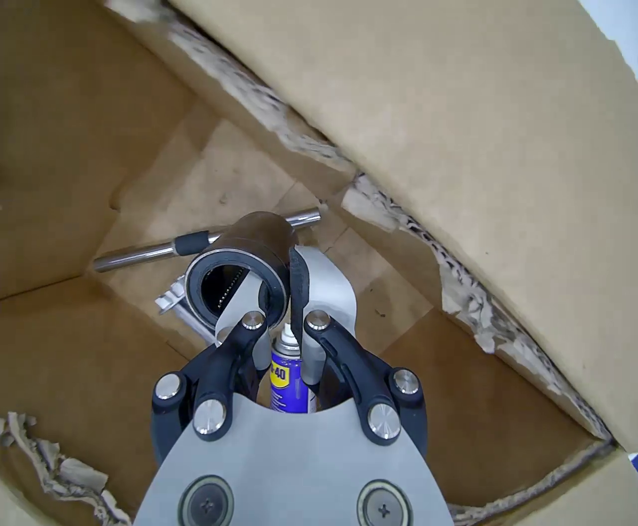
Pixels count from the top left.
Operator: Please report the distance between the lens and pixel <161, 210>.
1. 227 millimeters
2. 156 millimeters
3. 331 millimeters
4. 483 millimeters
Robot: 1. 227 millimeters
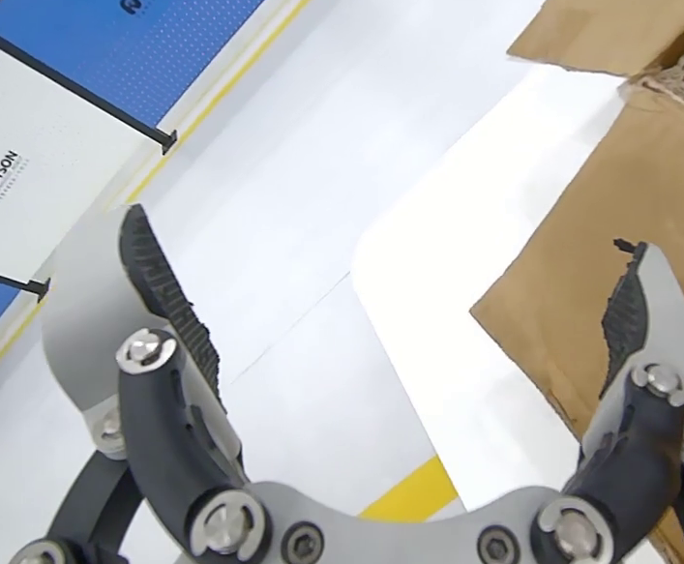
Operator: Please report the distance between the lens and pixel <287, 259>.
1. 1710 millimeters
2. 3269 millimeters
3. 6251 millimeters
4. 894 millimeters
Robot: 1. 1710 millimeters
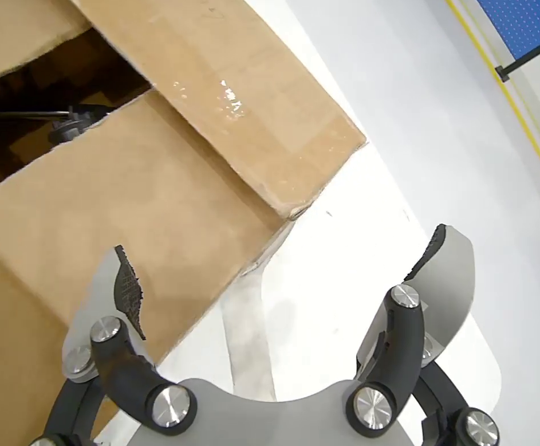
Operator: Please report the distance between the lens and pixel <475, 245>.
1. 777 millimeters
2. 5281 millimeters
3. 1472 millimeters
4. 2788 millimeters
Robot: 3. 1472 millimeters
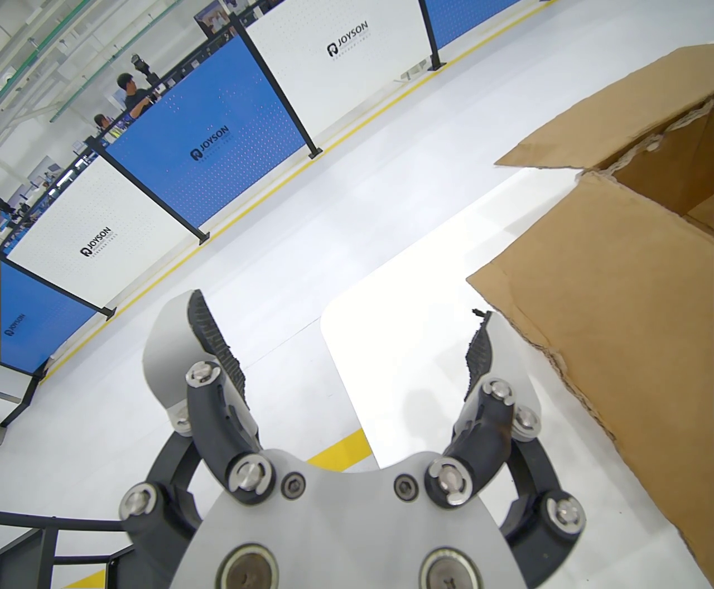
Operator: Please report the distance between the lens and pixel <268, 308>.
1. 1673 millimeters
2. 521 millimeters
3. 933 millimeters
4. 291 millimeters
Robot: 1. 1673 millimeters
